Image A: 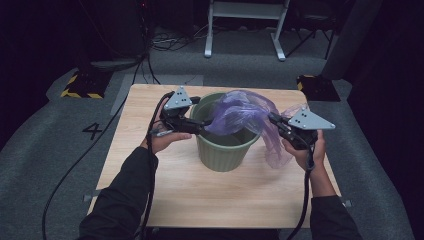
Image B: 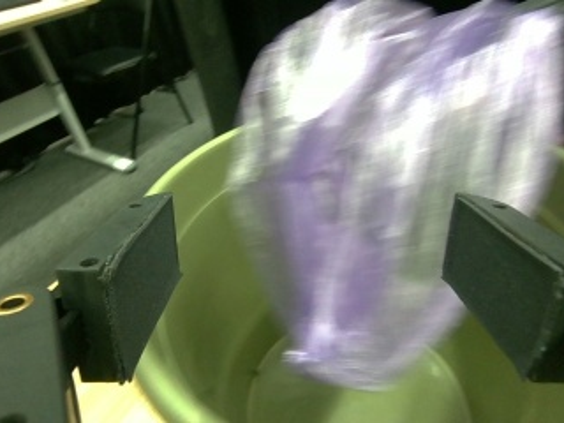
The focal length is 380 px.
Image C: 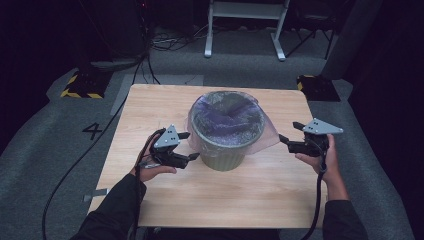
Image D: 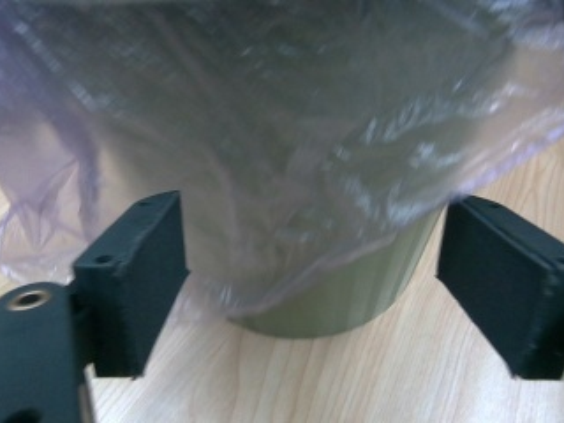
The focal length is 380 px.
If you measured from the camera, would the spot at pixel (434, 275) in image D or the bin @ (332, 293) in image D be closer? The closer one is the bin @ (332, 293) in image D.
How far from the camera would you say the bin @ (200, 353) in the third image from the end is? 8.1 in or so.
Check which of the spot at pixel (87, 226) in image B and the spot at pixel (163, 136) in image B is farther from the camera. My answer is the spot at pixel (163, 136) in image B.
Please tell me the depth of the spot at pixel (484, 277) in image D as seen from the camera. About 3.4 in.
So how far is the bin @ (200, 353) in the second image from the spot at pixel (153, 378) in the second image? approx 3.9 in
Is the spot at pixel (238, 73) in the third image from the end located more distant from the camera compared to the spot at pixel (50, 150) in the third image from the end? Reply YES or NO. NO
